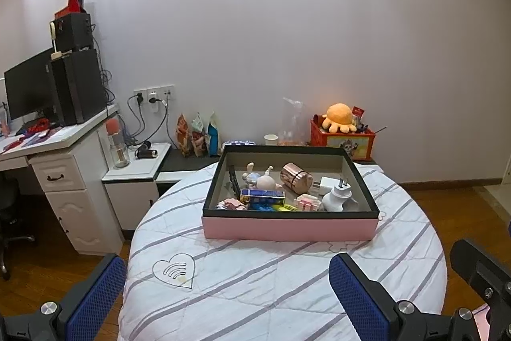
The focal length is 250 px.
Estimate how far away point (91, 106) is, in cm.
112.1
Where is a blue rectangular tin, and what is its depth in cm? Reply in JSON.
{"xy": [261, 195], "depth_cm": 42.9}
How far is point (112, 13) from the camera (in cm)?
103.7
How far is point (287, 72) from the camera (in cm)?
121.5
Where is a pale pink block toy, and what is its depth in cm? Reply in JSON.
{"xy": [307, 201], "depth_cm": 39.6}
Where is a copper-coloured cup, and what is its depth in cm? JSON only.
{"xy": [296, 177], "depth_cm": 45.6}
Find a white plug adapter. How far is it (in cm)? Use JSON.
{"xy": [337, 195], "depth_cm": 39.1}
